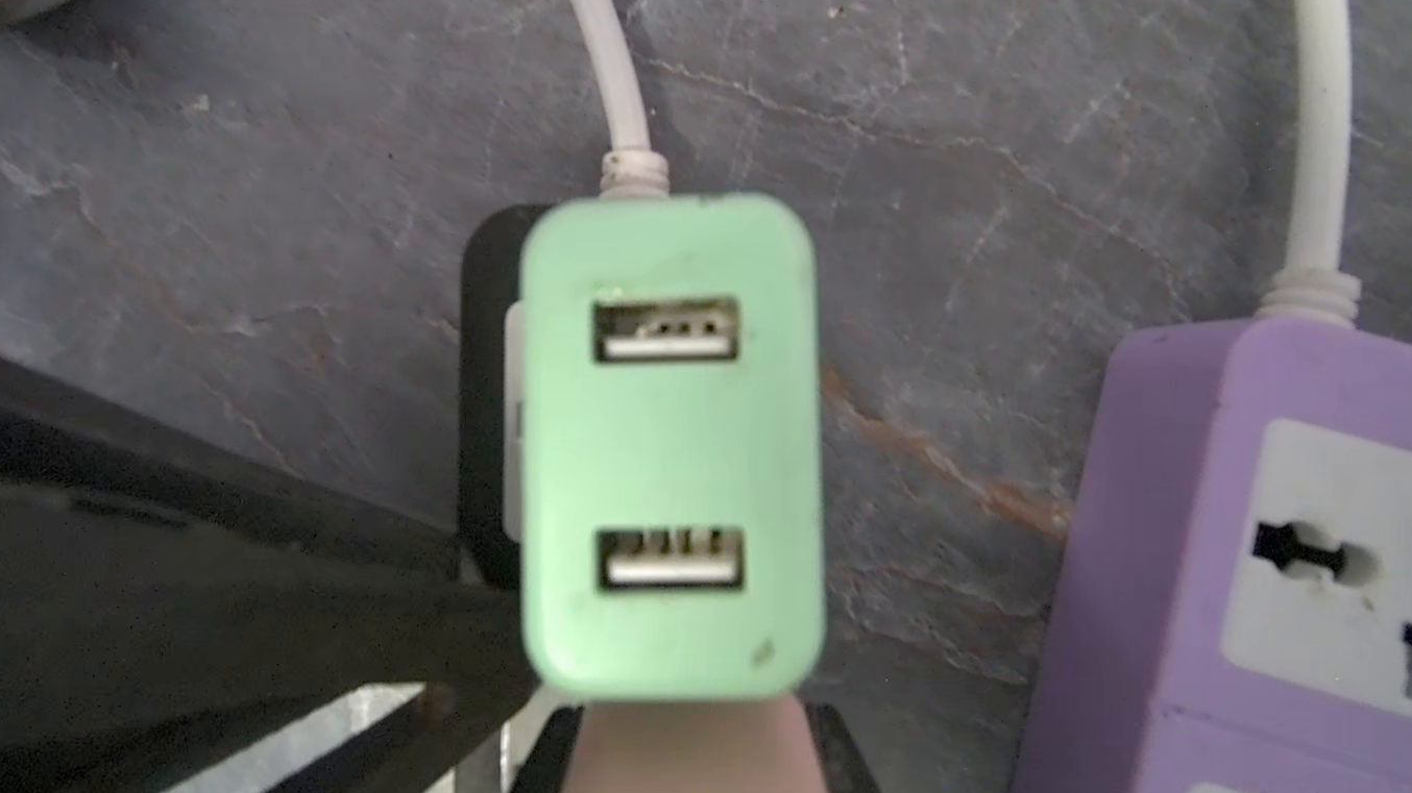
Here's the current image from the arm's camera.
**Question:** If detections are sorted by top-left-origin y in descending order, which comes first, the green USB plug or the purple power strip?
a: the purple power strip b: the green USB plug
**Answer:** a: the purple power strip

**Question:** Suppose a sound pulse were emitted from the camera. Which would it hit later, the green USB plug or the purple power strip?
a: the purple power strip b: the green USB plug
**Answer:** a: the purple power strip

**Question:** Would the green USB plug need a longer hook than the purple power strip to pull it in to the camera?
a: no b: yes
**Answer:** a: no

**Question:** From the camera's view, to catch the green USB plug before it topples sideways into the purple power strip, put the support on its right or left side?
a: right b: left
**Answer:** a: right

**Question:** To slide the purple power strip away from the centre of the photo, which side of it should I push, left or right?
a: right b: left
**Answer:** b: left

